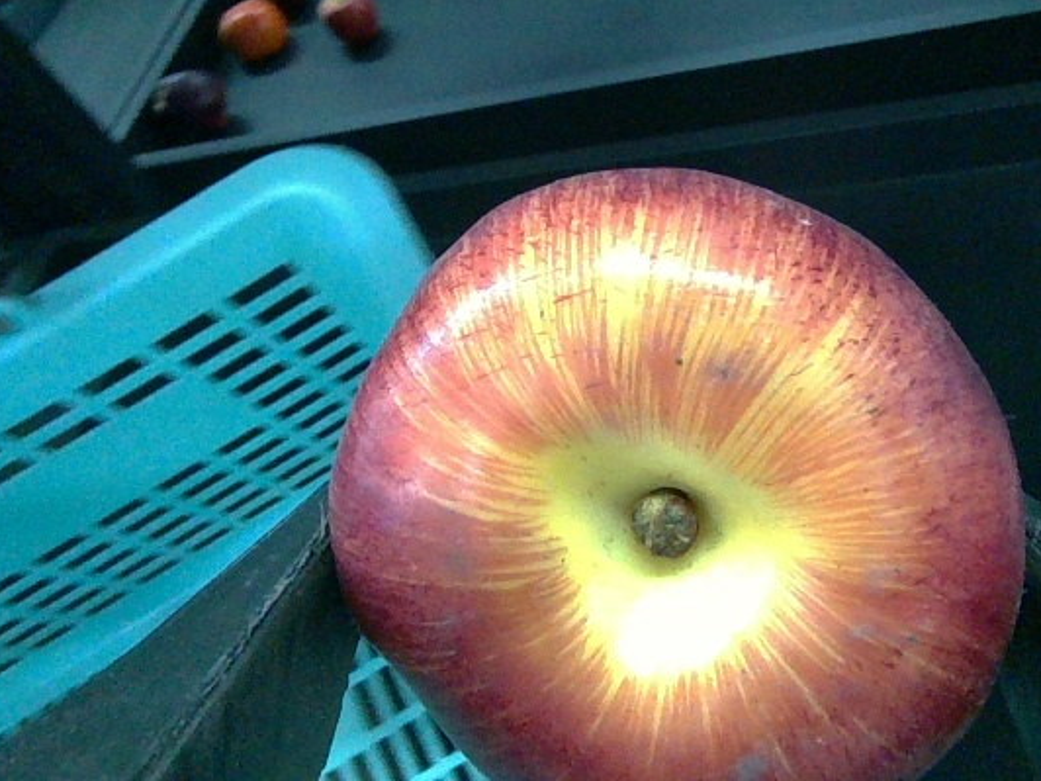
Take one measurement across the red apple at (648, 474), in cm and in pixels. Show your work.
Real size ≈ 6.7 cm
Endpoints: (335, 474), (1016, 474)
Size in pixels = 1016 - 335 = 681 px
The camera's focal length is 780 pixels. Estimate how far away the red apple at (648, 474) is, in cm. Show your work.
Distance = focal length * real size / size in pixels = 780 * 6.7 / 681 = 7.7 cm
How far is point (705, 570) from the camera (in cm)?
7.5
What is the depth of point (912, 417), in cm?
6.9
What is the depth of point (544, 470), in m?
0.073
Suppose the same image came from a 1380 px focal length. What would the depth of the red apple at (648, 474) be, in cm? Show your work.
Distance = focal length * real size / size in pixels = 1380 * 6.7 / 681 = 13.6 cm
